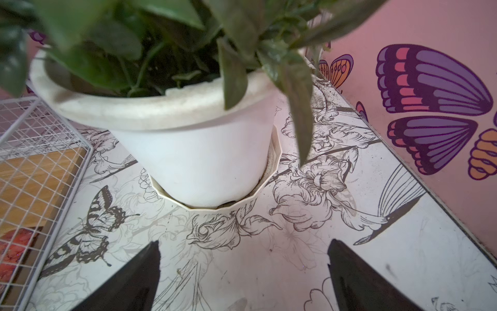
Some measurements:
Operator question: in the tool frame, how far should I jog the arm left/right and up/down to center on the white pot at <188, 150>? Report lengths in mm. left 33 mm and up 44 mm
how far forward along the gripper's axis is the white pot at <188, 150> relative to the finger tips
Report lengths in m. 0.027 m
